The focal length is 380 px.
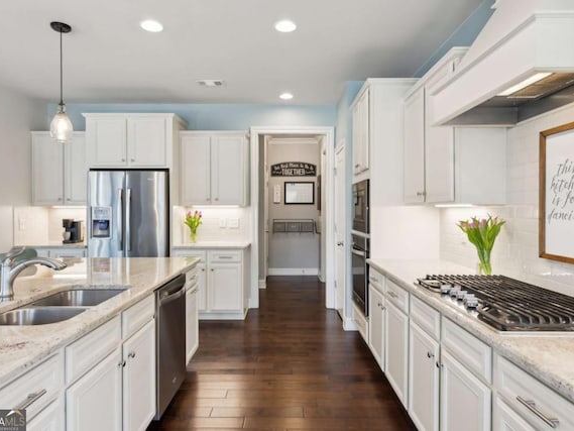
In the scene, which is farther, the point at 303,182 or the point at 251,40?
the point at 303,182

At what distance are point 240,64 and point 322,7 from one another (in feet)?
3.97

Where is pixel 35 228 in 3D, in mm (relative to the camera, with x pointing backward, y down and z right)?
(-4685, 165, -3153)

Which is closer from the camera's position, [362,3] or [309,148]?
[362,3]

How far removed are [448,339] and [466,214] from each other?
4.48 feet

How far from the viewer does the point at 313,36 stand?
9.82 feet

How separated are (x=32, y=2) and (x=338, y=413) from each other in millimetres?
3392

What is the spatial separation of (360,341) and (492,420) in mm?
2432

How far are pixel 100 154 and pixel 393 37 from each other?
3.35 meters

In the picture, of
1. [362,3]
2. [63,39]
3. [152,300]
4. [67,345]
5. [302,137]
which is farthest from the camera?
[302,137]

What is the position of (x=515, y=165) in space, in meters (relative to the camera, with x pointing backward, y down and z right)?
(-2.19, -0.29, 1.33)

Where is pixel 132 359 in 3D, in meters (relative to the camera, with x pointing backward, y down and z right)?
(-1.83, 0.71, -0.76)

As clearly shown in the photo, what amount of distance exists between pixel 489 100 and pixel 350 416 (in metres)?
2.00

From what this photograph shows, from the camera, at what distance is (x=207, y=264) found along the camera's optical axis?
4.33m

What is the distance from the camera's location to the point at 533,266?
79.3 inches

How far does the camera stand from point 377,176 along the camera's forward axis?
325cm

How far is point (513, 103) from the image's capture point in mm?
2026

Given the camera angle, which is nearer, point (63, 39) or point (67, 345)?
point (67, 345)

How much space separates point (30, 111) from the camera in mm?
4611

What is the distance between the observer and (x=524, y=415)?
111 centimetres

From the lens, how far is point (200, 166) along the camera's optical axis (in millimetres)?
4637

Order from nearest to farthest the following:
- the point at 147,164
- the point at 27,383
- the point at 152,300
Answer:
the point at 27,383 → the point at 152,300 → the point at 147,164

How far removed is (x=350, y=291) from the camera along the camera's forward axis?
13.2 ft
